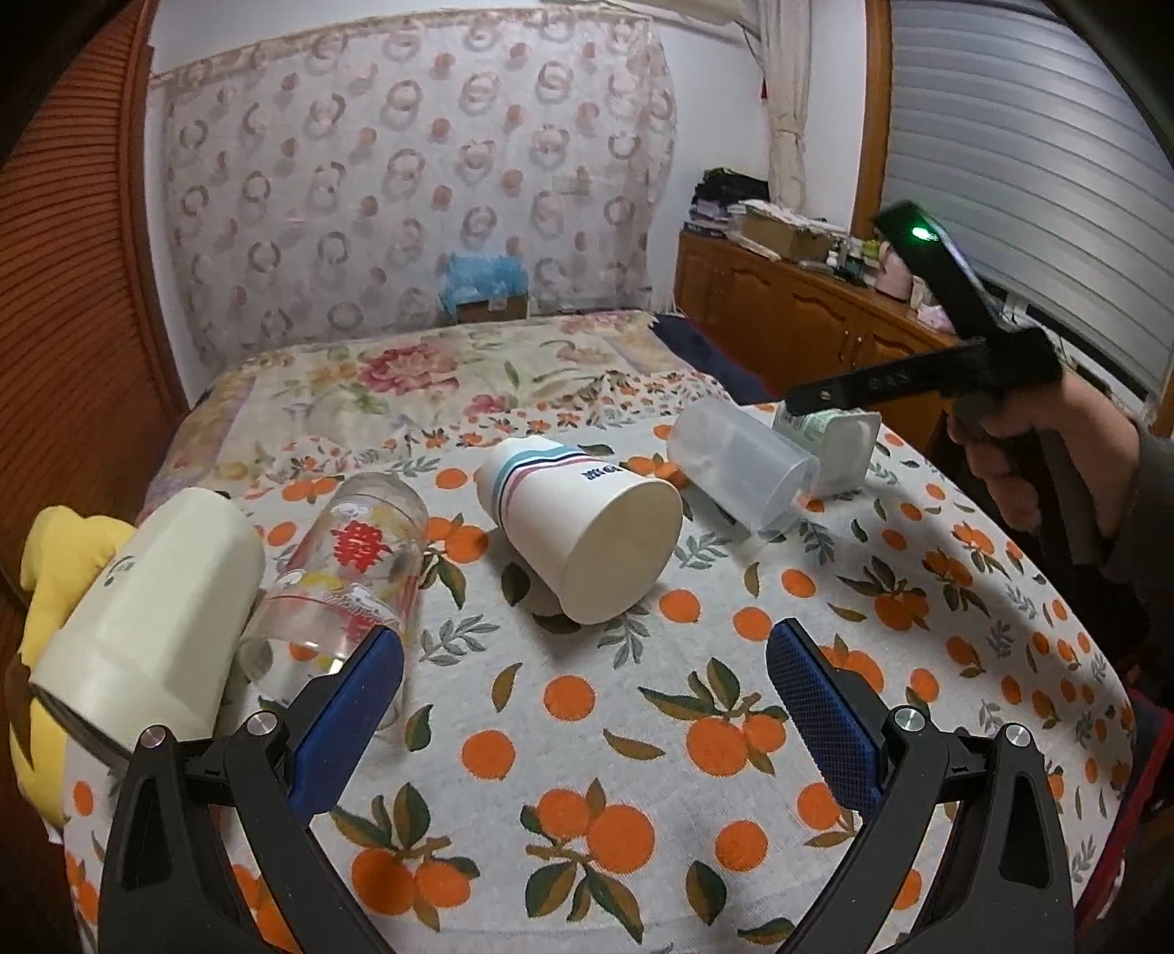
From end to end, how long is the white paper cup seen at [596, 528]?
End to end, the white paper cup seen at [596, 528] spans about 3.9 inches.
Tell me the width of the white paper cup seen at [596, 528] in the real world.
The white paper cup seen at [596, 528] measures 2.3 inches across.
Quick one: depth of the white paper cup seen at [596, 528]?
The camera sees the white paper cup seen at [596, 528] at a depth of 6.6 inches.
